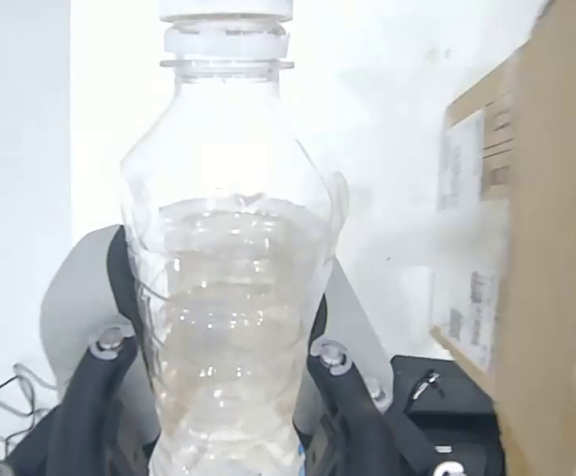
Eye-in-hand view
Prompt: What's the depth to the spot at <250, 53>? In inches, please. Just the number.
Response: 3.5

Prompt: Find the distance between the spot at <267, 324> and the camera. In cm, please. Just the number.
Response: 9.3

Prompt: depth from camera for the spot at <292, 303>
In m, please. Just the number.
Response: 0.095

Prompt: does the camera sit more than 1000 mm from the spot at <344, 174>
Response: No

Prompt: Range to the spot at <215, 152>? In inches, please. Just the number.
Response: 3.4

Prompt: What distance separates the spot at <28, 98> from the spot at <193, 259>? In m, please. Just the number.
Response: 1.292

